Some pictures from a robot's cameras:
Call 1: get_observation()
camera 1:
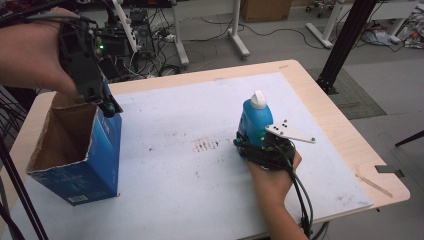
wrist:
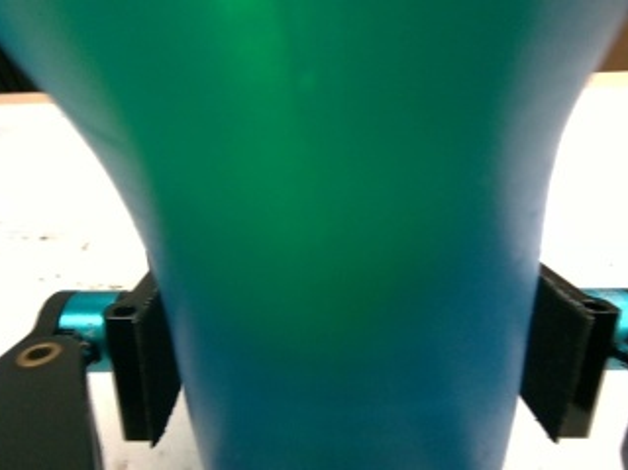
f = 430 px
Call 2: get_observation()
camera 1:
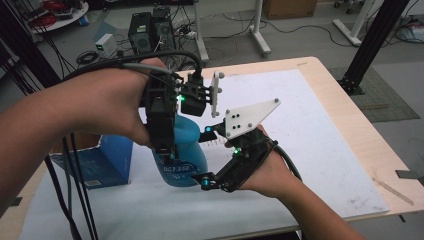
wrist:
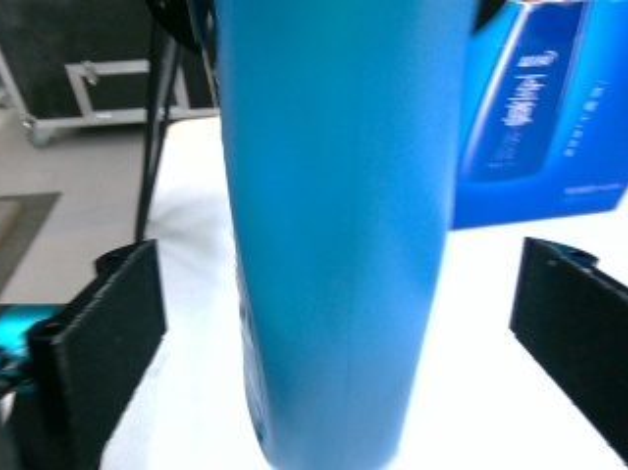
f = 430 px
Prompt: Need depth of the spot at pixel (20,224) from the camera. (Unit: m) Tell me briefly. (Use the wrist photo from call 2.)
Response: About 1.673 m from the camera.

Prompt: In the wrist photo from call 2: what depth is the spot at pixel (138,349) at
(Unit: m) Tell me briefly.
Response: About 0.084 m.

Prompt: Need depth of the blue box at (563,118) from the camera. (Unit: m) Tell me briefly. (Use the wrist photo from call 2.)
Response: I'd say 0.291 m.

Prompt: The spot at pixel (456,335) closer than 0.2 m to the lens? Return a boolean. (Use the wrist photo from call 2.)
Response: False

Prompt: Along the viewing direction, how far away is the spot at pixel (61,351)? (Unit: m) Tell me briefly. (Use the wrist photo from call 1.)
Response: About 0.061 m.

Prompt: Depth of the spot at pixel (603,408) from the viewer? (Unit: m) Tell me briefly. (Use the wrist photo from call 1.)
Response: 0.144 m or so.

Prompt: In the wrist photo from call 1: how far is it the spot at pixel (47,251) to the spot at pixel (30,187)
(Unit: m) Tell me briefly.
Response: The distance is about 0.091 m.

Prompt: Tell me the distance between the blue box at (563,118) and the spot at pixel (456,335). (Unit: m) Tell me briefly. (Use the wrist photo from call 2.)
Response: I get 0.163 m.

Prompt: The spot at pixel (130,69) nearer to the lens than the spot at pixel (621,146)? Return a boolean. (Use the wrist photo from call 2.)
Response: False

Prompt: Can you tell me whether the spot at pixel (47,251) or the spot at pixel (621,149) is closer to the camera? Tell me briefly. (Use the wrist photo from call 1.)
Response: The spot at pixel (47,251) is closer to the camera.

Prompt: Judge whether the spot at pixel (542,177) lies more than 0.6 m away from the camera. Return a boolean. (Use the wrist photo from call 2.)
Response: False

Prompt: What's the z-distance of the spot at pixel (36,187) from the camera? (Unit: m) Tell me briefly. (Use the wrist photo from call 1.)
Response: Estimated at 0.289 m.

